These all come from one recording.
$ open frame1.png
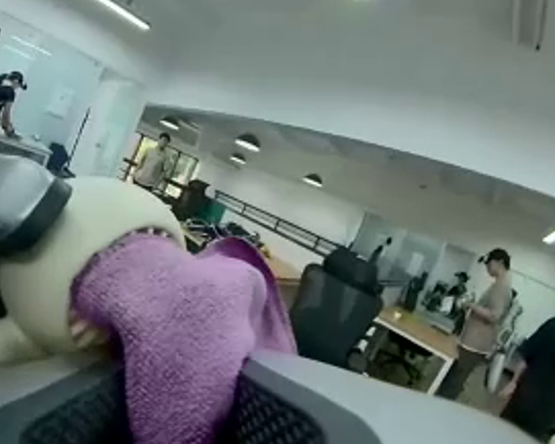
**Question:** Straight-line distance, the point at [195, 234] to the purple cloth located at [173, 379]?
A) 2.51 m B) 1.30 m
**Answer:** A

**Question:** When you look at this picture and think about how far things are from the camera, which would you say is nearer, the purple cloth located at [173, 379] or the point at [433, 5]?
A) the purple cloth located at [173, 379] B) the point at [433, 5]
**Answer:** A

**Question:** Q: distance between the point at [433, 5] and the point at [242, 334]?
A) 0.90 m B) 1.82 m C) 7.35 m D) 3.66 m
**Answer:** D

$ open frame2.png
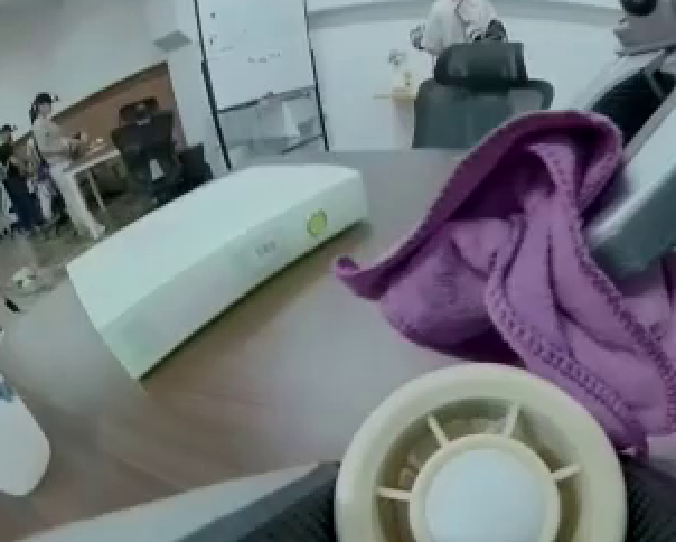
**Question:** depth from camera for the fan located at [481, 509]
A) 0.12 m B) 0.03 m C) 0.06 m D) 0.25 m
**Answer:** C

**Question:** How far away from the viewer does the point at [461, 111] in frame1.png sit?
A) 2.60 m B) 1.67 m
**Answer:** A

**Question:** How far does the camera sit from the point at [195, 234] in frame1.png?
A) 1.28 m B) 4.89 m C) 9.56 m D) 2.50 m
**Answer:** D

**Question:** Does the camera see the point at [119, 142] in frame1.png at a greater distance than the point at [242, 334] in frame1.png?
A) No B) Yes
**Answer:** B

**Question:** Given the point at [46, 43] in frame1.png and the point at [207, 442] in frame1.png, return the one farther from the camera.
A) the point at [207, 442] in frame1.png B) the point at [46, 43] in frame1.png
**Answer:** B

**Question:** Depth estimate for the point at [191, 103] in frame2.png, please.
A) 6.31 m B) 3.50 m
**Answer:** B

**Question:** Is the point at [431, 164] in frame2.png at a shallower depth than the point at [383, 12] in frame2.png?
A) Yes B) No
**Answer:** A

